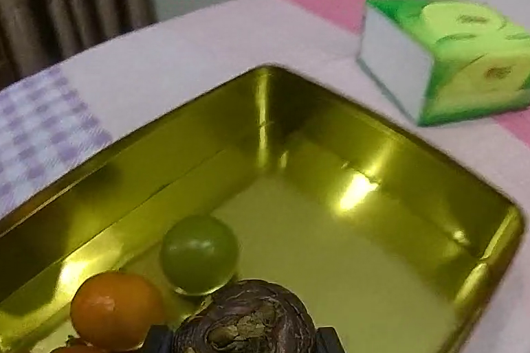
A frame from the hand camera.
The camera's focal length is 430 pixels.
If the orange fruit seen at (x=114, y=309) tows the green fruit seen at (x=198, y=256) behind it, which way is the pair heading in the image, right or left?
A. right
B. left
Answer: B
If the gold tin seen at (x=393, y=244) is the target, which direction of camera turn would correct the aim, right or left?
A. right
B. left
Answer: A
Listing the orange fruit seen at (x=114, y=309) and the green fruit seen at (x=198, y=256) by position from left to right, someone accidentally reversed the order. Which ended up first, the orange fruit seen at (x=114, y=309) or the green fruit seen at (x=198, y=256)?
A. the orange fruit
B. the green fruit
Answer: B
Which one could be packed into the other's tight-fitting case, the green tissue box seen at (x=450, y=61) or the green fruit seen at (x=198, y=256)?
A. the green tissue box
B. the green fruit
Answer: B
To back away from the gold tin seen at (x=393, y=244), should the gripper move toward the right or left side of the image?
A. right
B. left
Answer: B
